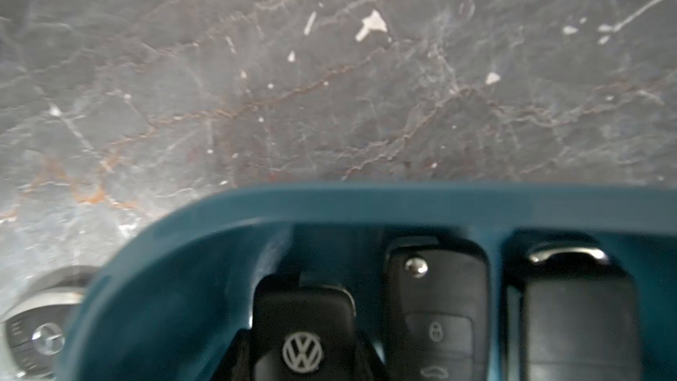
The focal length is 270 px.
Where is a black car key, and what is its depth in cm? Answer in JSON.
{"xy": [436, 337], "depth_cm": 8.9}
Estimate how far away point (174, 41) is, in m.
0.108
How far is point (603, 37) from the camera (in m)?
0.089
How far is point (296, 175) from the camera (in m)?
0.108
